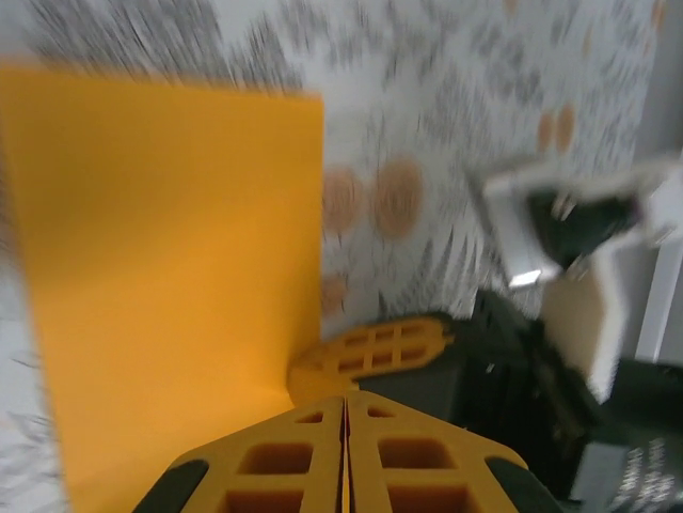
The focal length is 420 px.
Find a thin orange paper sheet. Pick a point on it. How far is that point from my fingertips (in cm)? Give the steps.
Where the fingertips would meet: pixel (345, 413), depth ~ 9.3 cm
Thin orange paper sheet: pixel (167, 200), depth ~ 12.3 cm
Forward = object depth - fingertip depth = 12.3 - 9.3 = 3.0 cm
Right of the fingertips ~ -5.2 cm
Down from the fingertips ~ -5.1 cm
Total distance = sqrt(forward**2 + right**2 + down**2) = sqrt(3.0**2 + (-5.2)**2 + (-5.1)**2) = 7.9 cm
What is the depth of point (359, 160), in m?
0.176
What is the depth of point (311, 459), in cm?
6.6
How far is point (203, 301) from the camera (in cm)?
13.8
